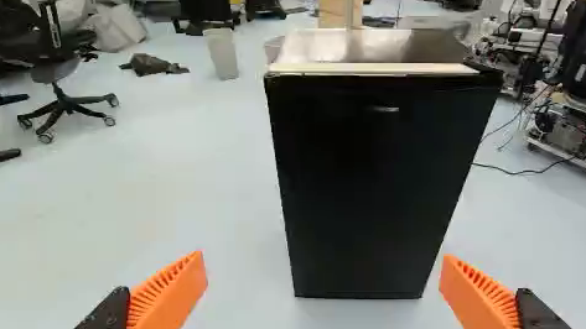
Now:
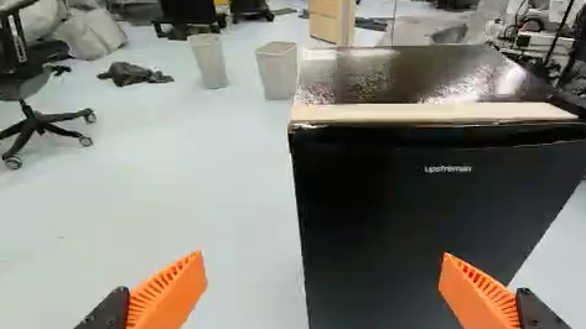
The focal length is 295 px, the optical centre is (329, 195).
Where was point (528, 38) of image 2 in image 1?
[519, 35]
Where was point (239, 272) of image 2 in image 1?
[239, 230]
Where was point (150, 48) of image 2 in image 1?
[169, 43]
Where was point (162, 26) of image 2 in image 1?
[181, 22]
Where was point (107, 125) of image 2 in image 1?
[128, 109]
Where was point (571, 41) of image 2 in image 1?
[560, 37]
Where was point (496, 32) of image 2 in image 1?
[490, 29]
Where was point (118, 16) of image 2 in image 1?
[140, 13]
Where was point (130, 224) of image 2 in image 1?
[147, 190]
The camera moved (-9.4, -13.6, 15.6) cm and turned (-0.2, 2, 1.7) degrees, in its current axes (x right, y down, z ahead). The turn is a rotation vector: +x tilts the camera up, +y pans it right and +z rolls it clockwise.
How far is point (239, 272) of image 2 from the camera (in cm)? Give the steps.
Same point in image 1: (239, 230)
Lens distortion: small
Corrected for the turn = (239, 230) rotated by (0.2, -2, -1.7) degrees = (229, 232)
Parallax in y = 232 − 272 = -40 px
Pixels from centre = 232 − 195 = 37 px
Depth = (focal length × move down − pixels from centre × move ahead) ÷ parallax = (295 × (-13.6) − 37 × 15.6) ÷ (-40) = (-4012 − 577.2) ÷ (-40) = -4589.2 ÷ (-40) = 114.7 cm
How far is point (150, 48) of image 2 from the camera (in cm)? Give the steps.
Same point in image 1: (169, 43)
Lens distortion: small
Corrected for the turn = (169, 43) rotated by (0.2, -2, -1.7) degrees = (151, 44)
Parallax in y = 44 − 48 = -4 px, too small to triangulate
Depth by eye ≈ 353.0 cm
